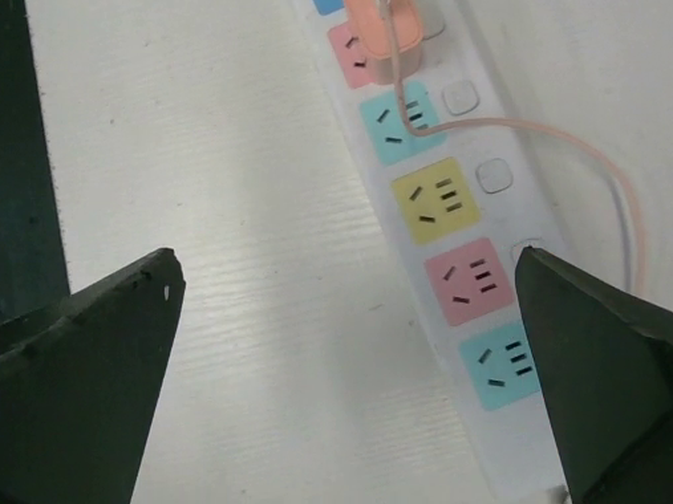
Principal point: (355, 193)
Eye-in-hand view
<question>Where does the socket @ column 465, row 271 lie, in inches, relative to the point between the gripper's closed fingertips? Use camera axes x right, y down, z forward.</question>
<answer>(2.1, 0.9, 4.5)</answer>
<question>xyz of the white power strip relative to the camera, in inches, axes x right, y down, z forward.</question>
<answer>(2.0, 0.2, 10.6)</answer>
